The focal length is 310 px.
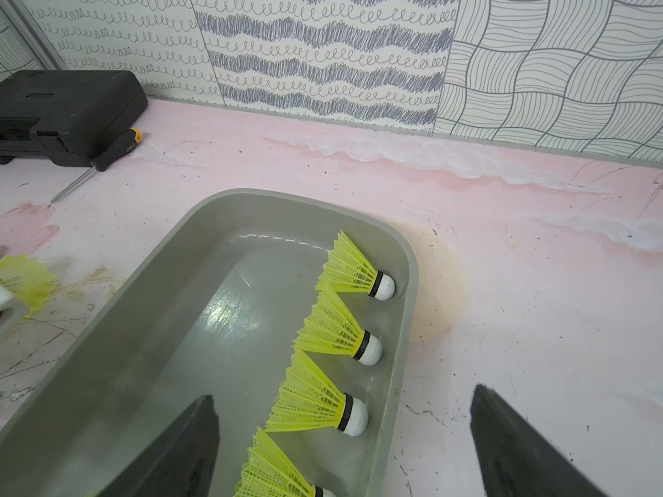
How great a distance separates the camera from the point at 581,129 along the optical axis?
450 millimetres

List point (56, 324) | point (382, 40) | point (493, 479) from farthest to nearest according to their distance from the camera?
point (382, 40) > point (56, 324) > point (493, 479)

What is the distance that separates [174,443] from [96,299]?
1.190 feet

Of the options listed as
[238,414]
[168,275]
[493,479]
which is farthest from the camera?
[168,275]

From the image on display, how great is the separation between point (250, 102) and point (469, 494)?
0.625 m

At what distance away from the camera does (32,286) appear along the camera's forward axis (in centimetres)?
36.1

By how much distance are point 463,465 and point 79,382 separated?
1.049ft

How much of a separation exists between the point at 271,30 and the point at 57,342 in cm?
48.1

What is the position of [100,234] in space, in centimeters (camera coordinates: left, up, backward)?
(30.4, 1.8, -41.4)

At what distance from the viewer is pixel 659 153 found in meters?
0.444

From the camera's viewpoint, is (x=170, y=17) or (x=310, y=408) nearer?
(x=310, y=408)

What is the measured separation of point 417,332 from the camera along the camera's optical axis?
310mm

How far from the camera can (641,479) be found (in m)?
0.233

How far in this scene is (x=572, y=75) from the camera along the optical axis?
0.402 meters

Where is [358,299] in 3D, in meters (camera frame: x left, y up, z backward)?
(-0.030, -0.050, -0.329)

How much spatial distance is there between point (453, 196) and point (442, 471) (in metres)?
0.299

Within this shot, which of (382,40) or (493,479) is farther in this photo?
(382,40)

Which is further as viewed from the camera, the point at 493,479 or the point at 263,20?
the point at 263,20

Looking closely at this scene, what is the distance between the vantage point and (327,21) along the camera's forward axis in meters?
0.444

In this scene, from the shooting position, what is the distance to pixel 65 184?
0.478m

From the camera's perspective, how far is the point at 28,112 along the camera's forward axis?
1.578 ft

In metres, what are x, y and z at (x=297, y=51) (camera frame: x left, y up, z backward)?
(0.054, 0.302, -0.491)
